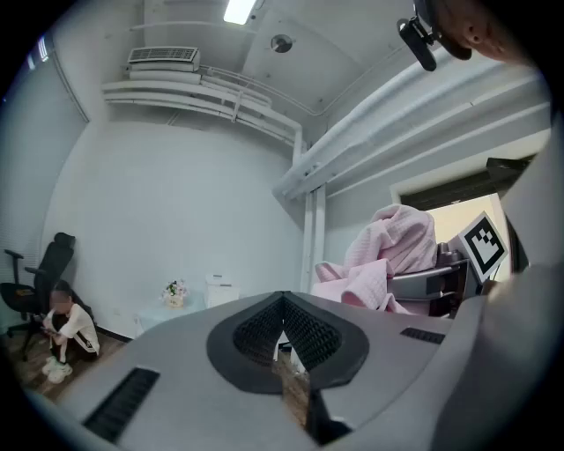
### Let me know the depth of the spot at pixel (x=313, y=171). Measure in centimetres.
125.3 centimetres

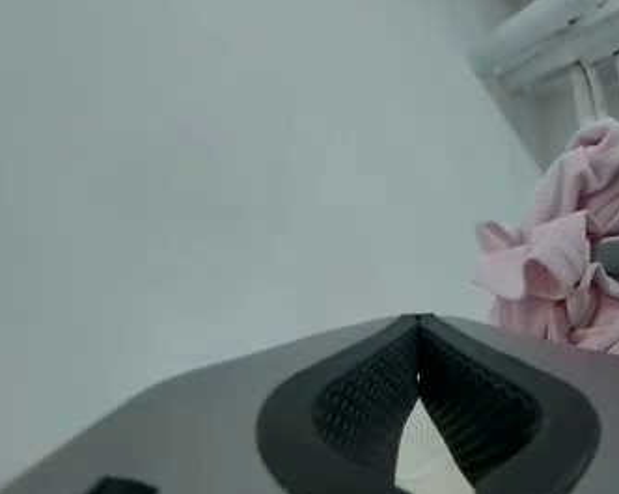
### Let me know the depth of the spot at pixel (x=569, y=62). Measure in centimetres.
58.6 centimetres

